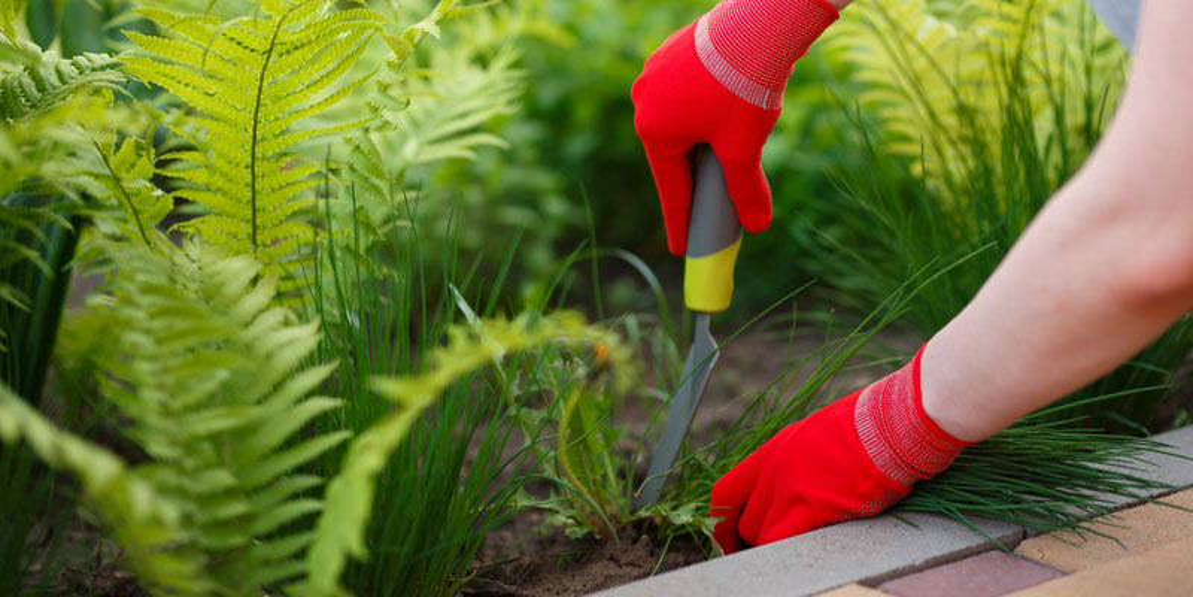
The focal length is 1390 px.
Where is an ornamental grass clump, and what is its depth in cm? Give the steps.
Position in the image: (981, 473)
Endpoints: (749, 402), (1169, 487)
Size in pixels = √((1169 − 749)² + (487 − 402)²) = 429 px
Physical size ≈ 29.2 cm
Distance from the camera = focal length × physical size / size in pixels = 1390 × 29.2 / 429 = 94.6 cm
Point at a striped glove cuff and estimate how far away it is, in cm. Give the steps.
Position in the image: (902, 429)
Endpoints: (880, 381), (926, 478)
Size in pixels = √((926 − 880)² + (478 − 381)²) = 107 px
Physical size ≈ 6.8 cm
Distance from the camera = focal length × physical size / size in pixels = 1390 × 6.8 / 107 = 88.3 cm
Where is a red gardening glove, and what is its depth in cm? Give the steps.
Position in the image: (835, 464)
Endpoints: (713, 533), (931, 420)
Size in pixels = √((931 − 713)² + (533 − 420)²) = 246 px
Physical size ≈ 16.1 cm
Distance from the camera = focal length × physical size / size in pixels = 1390 × 16.1 / 246 = 91.0 cm
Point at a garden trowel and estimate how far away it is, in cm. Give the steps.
Position in the image: (700, 300)
Endpoints: (655, 503), (715, 154)
Size in pixels = √((715 − 655)² + (503 − 154)²) = 354 px
Physical size ≈ 25.3 cm
Distance from the camera = focal length × physical size / size in pixels = 1390 × 25.3 / 354 = 99.3 cm
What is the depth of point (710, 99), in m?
0.949
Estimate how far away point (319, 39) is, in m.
0.946
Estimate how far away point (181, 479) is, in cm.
68.4
